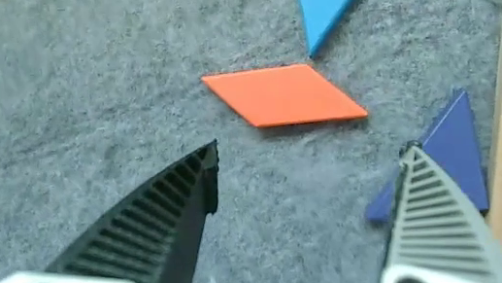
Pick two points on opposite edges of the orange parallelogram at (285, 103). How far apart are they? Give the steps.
True size ≈ 2.7 cm
Edge pixels: (282, 66), (287, 124)
Size in the image = √((287 - 282)² + (124 - 66)²) = 58 px
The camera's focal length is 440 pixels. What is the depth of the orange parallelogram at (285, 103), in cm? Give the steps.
Depth = focal length · true size / size in the image = 440 · 2.7 / 58 = 20.5 cm
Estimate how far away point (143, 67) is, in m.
0.23
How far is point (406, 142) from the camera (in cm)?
19.0
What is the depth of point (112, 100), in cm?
23.1
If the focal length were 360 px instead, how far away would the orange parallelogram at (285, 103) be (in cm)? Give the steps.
Depth = focal length · true size / size in the image = 360 · 2.7 / 58 = 16.8 cm
